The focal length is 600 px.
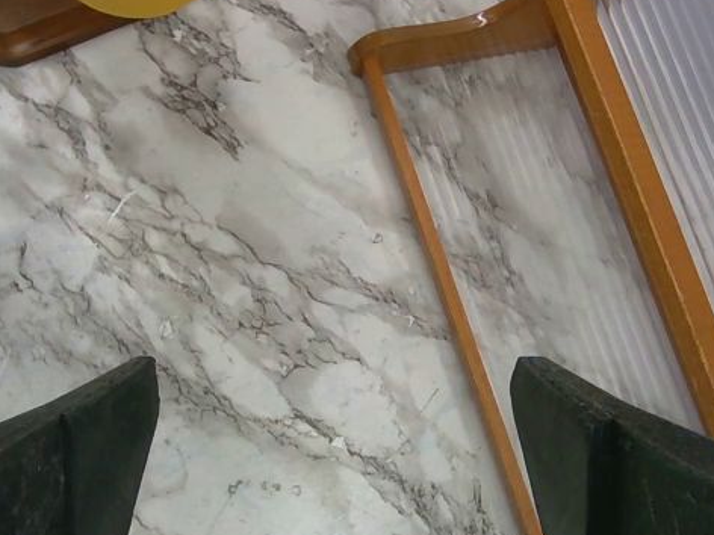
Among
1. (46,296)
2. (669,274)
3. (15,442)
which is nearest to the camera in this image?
(15,442)

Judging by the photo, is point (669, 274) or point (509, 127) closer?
point (669, 274)

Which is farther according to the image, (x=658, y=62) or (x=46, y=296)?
(x=658, y=62)

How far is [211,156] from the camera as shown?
0.379m

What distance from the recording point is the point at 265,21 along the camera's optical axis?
16.24 inches

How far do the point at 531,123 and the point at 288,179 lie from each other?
0.636 ft

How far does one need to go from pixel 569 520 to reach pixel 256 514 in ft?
0.868

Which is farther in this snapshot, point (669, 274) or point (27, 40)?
point (27, 40)

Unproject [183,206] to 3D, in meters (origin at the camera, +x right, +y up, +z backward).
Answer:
(-0.106, 0.037, -0.367)

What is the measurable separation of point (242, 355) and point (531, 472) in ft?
0.810

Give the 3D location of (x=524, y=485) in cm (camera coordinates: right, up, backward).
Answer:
(10.4, -13.6, -36.2)

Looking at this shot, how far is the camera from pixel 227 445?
0.341 meters

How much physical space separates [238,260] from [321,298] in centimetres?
5.7

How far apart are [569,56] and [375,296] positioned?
0.181m

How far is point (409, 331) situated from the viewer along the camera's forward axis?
38.7cm

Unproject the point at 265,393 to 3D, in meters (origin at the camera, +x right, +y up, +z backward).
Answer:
(-0.055, -0.076, -0.353)

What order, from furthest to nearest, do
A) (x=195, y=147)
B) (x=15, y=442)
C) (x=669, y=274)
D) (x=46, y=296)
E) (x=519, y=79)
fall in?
(x=519, y=79)
(x=195, y=147)
(x=46, y=296)
(x=669, y=274)
(x=15, y=442)

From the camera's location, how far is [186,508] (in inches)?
12.87

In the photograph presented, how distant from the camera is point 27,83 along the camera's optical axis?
1.180ft

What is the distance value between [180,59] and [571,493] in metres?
0.365

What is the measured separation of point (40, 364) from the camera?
0.325m

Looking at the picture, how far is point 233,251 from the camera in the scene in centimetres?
36.9

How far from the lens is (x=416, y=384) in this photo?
37.9 cm
